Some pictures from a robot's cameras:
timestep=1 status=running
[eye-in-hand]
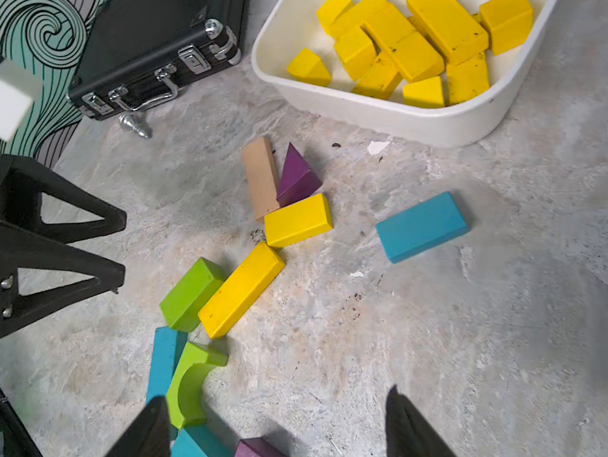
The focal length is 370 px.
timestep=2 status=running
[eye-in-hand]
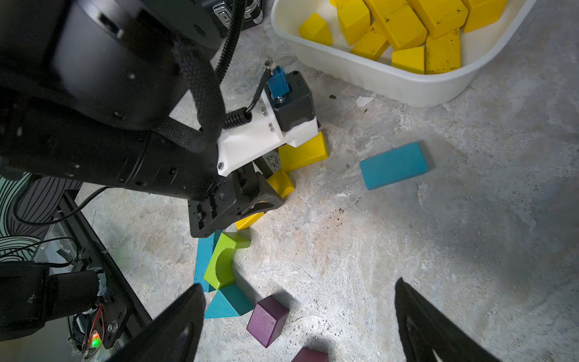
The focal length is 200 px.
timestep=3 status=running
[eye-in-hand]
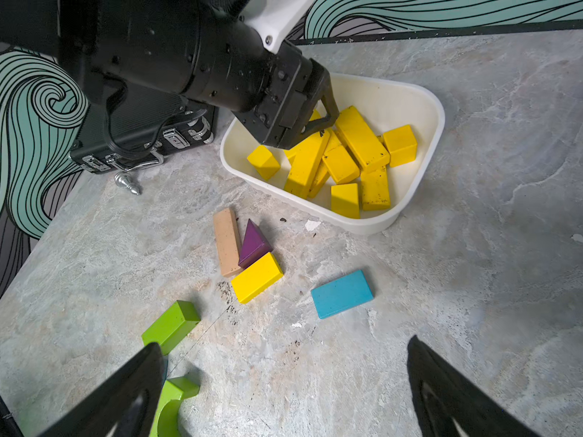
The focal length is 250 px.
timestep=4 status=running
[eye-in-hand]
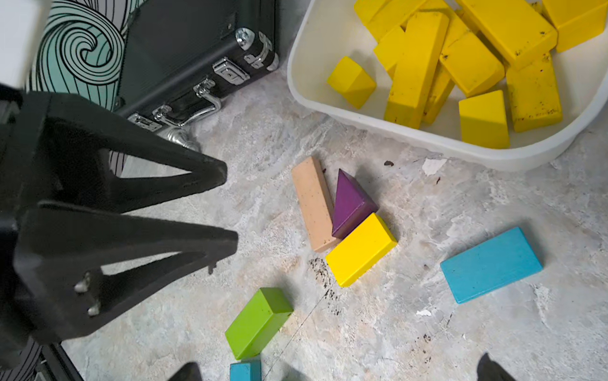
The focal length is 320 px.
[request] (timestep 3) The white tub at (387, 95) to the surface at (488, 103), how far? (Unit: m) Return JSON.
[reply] {"value_m": 0.127}
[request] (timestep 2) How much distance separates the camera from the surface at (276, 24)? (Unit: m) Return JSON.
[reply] {"value_m": 0.250}
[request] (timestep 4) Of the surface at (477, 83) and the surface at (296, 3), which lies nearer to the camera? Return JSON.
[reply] {"value": "surface at (477, 83)"}
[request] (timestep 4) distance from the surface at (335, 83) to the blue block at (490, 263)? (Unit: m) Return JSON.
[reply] {"value_m": 0.201}
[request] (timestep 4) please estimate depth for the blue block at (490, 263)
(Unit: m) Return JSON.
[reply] {"value_m": 0.210}
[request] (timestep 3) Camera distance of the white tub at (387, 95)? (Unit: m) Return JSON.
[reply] {"value_m": 0.291}
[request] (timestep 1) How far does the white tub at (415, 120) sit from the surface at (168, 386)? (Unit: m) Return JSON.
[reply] {"value_m": 0.294}
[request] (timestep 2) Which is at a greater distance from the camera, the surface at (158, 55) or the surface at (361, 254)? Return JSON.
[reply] {"value": "surface at (361, 254)"}
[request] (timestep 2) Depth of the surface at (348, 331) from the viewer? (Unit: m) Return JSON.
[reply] {"value_m": 0.206}
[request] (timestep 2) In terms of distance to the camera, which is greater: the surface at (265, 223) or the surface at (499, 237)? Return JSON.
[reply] {"value": "surface at (265, 223)"}
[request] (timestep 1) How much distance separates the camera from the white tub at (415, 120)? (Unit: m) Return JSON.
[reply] {"value_m": 0.272}
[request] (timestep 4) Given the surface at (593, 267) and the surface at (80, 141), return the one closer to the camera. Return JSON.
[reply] {"value": "surface at (80, 141)"}
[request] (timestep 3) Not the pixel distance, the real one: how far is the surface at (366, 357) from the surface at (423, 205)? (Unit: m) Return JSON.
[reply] {"value_m": 0.164}
